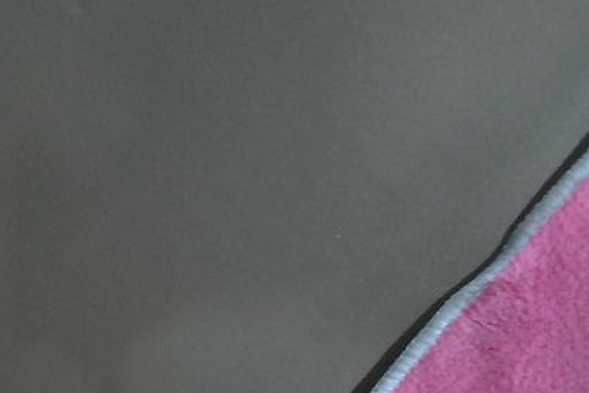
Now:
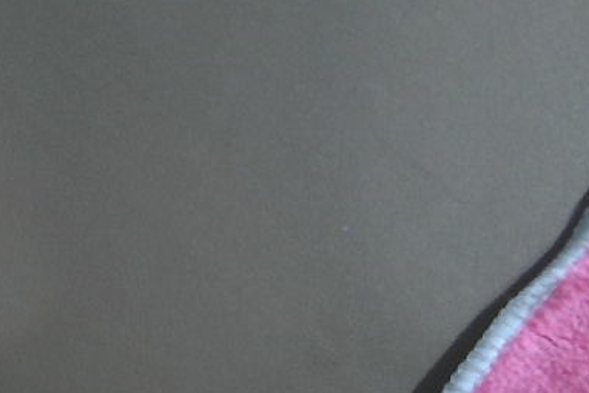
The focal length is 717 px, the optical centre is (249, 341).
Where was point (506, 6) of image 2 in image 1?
[464, 82]
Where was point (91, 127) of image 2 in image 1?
[160, 154]
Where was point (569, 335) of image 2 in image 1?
[495, 322]
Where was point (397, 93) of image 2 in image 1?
[381, 141]
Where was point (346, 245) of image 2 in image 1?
[338, 249]
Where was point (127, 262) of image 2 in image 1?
[180, 253]
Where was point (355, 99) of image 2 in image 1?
[351, 144]
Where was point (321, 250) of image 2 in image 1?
[320, 251]
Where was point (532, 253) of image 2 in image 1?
[473, 261]
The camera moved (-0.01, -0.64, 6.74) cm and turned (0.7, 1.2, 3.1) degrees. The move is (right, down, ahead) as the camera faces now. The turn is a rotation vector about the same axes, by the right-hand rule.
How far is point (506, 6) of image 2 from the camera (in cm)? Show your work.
In image 1: (464, 82)
Lens distortion: small
Corrected for the turn = (464, 82) rotated by (-0.7, -1.2, -3.1) degrees = (433, 83)
Shift in y = 83 − 6 = 77 px
Pixels from centre = 83 − 341 = -258 px
Depth = (focal length × move down − pixels from centre × move ahead) ÷ shift = (717 × (-0.64) − (-258) × 6.74) ÷ 77 = (-458.88 − (-1738.92)) ÷ 77 = 1280.04 ÷ 77 = 16.6 cm
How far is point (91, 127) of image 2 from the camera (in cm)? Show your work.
In image 1: (160, 154)
Lens distortion: small
Corrected for the turn = (160, 154) rotated by (-0.7, -1.2, -3.1) degrees = (135, 168)
Shift in x = 135 − 91 = 44 px
Pixels from centre = 135 − 249 = -114 px
Depth = (focal length × move right − pixels from centre × move ahead) ÷ shift = (717 × (-0.01) − (-114) × 6.74) ÷ 44 = (-7.17 − (-768.36)) ÷ 44 = 761.19 ÷ 44 = 17.3 cm
